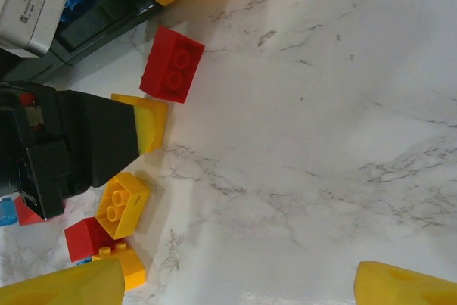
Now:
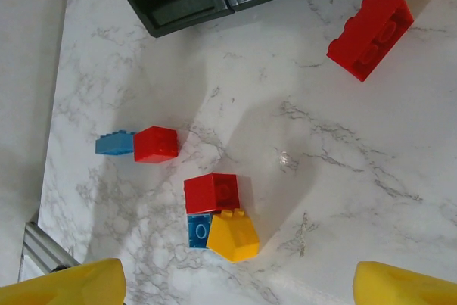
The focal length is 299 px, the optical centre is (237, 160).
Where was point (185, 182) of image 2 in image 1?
[65, 232]
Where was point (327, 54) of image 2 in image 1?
[140, 88]
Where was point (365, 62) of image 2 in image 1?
[175, 87]
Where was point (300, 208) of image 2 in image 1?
[167, 226]
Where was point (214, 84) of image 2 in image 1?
hidden
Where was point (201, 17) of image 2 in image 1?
[46, 75]
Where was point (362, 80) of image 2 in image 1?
[182, 102]
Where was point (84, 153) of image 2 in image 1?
out of view
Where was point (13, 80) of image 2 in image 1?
out of view
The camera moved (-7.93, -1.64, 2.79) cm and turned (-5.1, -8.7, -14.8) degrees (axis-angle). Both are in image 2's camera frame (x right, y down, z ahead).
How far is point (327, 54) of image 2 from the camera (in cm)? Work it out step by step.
Match in image 1: (140, 88)
Lens distortion: small
Without the rotation = (140, 88) rotated by (5.1, 8.7, 14.8) degrees = (210, 45)
Shift in x = 210 - 327 = -117 px
Pixels from centre = 210 - 237 = -27 px
Depth = (focal length * move right - pixels from centre * move ahead) / shift = (299 * (-7.93) - (-27) * 2.79) / (-117) = (-2371.07 - (-75.33)) / (-117) = -2295.74 / (-117) = 19.6 cm
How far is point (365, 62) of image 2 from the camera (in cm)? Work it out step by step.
Match in image 1: (175, 87)
Lens distortion: small
Without the rotation = (175, 87) rotated by (5.1, 8.7, 14.8) degrees = (244, 52)
Shift in x = 244 - 365 = -121 px
Pixels from centre = 244 - 237 = 7 px
Depth = (focal length * move right - pixels from centre * move ahead) / shift = (299 * (-7.93) - 7 * 2.79) / (-121) = (-2371.07 - 19.53) / (-121) = -2390.6 / (-121) = 19.8 cm
